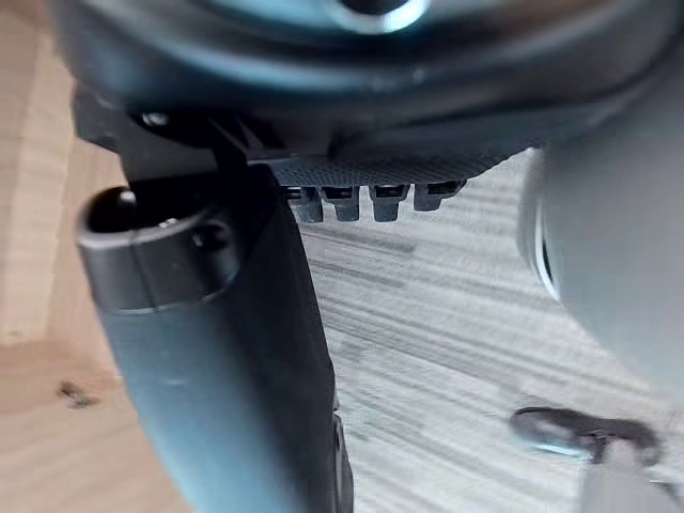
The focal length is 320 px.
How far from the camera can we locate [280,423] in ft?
0.229

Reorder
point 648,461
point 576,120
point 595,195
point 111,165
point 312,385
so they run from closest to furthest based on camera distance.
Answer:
point 576,120 < point 312,385 < point 595,195 < point 648,461 < point 111,165

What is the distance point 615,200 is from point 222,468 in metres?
0.155

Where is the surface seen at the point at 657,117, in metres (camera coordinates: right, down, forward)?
(0.097, -0.045, 0.099)

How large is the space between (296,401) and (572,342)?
1.854 ft

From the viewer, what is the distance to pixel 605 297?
0.137m

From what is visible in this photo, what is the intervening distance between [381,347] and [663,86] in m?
0.579

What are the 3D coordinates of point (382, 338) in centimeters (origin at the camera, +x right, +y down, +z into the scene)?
(6.4, 14.9, 61.4)

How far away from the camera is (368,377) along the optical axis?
0.620 meters

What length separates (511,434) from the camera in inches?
20.65

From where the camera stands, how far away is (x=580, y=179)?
13.4cm

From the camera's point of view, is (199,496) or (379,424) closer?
(199,496)

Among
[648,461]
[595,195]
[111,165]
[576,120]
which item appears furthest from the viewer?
[111,165]

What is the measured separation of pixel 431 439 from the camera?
0.571 m

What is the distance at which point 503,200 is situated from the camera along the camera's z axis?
0.545 m

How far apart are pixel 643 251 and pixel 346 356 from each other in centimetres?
56.8

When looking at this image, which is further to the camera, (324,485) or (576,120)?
(324,485)

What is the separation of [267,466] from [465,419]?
57.4 centimetres

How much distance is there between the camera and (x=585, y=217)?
0.137m

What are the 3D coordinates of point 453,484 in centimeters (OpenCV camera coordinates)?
(18.1, 38.7, 55.5)

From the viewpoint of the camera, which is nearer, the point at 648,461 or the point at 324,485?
the point at 324,485

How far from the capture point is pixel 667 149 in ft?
0.335

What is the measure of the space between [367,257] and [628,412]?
0.470 metres
